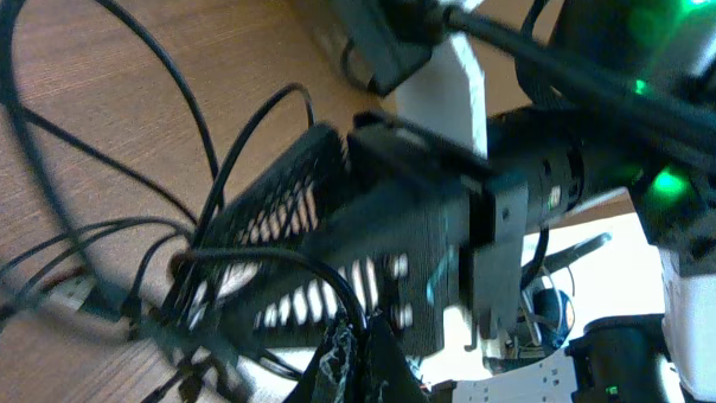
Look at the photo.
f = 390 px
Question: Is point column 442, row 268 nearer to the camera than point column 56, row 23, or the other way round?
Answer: point column 442, row 268

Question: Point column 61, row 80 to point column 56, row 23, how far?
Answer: 6.9 cm

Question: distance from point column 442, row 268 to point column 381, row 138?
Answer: 5.4 cm

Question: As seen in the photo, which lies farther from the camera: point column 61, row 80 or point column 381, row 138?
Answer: point column 61, row 80

